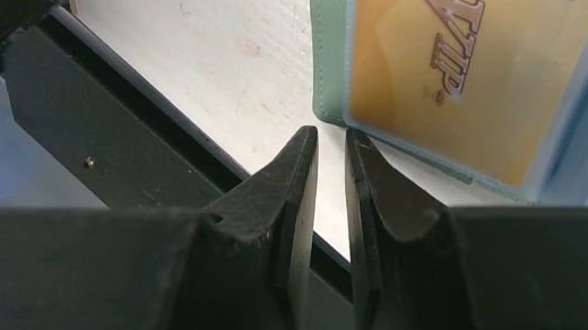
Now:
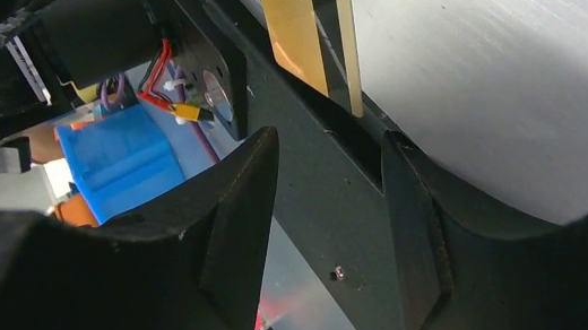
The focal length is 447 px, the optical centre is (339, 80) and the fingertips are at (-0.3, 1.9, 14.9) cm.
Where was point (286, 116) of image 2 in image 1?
[37, 51]
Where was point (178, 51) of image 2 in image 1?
out of view
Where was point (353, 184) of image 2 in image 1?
[92, 92]
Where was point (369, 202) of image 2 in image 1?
[103, 101]
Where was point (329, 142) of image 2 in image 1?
[71, 63]
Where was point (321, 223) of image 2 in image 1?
[74, 128]
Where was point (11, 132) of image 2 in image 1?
out of view
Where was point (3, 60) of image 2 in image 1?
out of view
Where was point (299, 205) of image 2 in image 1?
[53, 117]
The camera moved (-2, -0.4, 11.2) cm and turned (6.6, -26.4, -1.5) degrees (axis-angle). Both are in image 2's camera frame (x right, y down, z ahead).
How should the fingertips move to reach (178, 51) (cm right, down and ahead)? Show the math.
Same point in image 1: out of view, so can't triangulate
Depth ≈ 27.2 cm
Right of the camera = (x - centre x) × depth / focal length = (178 - 339) × 27.2 / 447 = -9.8 cm
Down from the camera = (y - centre y) × depth / focal length = (51 - 80) × 27.2 / 447 = -1.8 cm
Offset = (right, down, depth) - fingertips = (-9.8, -1.8, 27.2) - (-0.3, 1.9, 14.9) = (-9.5, -3.7, 12.3) cm
Between the fingers? no
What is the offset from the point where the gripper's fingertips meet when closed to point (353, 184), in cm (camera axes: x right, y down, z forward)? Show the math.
Same point in image 1: (92, 92)
Lens distortion: small
Without the rotation = (92, 92) rotated by (-6.6, 26.4, 1.5) degrees = (318, 137)
Disparity in y = 137 - 184 = -47 px
Pixels from centre = 137 - 80 = 57 px
Depth = (focal length × move down - pixels from centre × move ahead) / disparity = (447 × (-0.4) - 57 × 11.2) / (-47) = (-178.8 - 638.4) / (-47) = -817.2 / (-47) = 17.4 cm
Right of the camera = (x - centre x) × depth / focal length = (353 - 339) × 17.4 / 447 = 0.5 cm
Down from the camera = (y - centre y) × depth / focal length = (184 - 80) × 17.4 / 447 = 4.0 cm
Offset = (right, down, depth) - fingertips = (0.5, 4.0, 17.4) - (-0.3, 1.9, 14.9) = (0.8, 2.1, 2.5) cm
Between the fingers? no
